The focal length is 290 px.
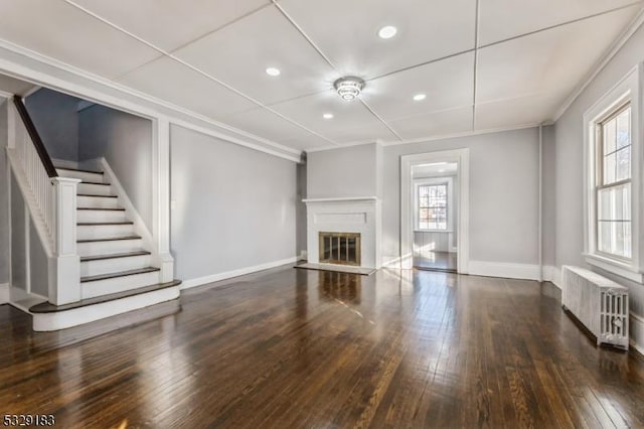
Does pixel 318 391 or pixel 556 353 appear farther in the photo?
pixel 556 353

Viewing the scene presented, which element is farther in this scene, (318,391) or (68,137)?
(68,137)

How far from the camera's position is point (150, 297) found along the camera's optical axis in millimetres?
3535

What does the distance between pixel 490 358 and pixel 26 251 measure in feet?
16.7

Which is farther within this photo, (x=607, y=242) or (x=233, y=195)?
(x=233, y=195)

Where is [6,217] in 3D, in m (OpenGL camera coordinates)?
(-4.15, -0.03, -3.77)

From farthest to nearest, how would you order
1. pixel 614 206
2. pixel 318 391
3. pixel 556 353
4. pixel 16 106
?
pixel 16 106 → pixel 614 206 → pixel 556 353 → pixel 318 391

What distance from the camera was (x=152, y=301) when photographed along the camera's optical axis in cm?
355

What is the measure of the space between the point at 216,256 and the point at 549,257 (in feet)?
18.1

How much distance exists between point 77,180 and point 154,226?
1.09 m

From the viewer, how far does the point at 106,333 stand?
2695 millimetres

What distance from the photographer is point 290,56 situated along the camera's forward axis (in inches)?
108

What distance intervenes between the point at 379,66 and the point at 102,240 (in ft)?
13.4

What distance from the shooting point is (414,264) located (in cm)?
645

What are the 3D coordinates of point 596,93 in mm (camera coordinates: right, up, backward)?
(2975, 1316, -3107)

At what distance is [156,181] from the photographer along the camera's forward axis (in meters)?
4.01

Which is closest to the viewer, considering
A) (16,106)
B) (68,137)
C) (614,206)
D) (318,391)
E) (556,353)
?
(318,391)

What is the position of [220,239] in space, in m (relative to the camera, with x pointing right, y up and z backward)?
(-1.75, -0.43, -4.95)

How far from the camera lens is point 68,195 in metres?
3.04

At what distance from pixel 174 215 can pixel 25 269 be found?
1.73 meters

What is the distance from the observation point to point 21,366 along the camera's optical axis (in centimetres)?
211

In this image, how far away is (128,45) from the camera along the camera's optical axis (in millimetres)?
2543

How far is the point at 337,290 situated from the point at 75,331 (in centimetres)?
298
